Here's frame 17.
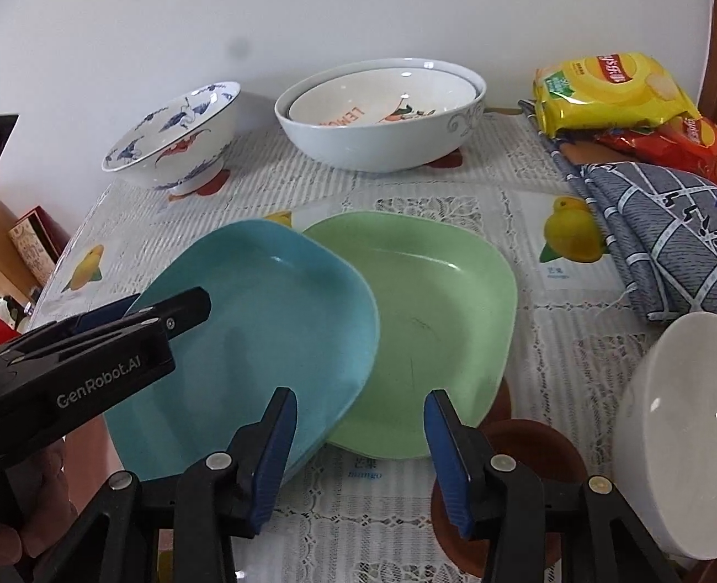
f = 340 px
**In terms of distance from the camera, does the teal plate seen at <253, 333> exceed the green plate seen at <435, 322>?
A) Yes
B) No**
B

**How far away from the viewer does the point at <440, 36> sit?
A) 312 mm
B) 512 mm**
A

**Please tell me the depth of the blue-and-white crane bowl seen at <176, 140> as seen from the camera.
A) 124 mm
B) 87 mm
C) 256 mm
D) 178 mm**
C

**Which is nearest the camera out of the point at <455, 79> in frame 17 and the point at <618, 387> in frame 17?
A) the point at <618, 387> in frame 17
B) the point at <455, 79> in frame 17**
A

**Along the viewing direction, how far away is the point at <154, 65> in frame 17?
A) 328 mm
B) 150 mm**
A

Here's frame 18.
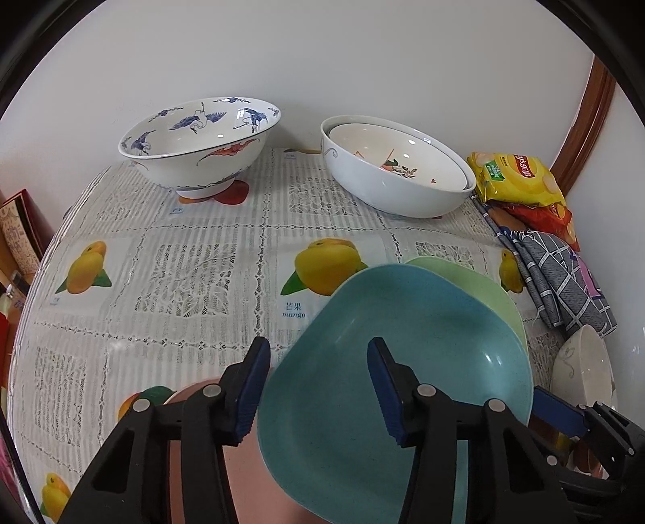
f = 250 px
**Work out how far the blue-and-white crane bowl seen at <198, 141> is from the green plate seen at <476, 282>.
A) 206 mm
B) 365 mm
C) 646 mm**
B

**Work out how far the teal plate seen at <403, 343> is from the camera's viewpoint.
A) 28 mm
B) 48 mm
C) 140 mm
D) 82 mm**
C

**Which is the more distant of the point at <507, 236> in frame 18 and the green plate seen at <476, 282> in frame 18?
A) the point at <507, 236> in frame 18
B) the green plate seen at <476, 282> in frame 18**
A

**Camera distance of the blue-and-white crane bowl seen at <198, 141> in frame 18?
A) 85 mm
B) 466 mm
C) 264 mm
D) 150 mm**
C

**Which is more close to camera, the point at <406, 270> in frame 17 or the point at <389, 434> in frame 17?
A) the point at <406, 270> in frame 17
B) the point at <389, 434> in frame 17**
B

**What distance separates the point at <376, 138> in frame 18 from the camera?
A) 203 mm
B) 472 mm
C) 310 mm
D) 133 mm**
C

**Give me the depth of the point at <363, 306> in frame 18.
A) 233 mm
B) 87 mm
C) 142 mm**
C

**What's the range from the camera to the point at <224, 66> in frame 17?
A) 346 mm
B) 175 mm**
A

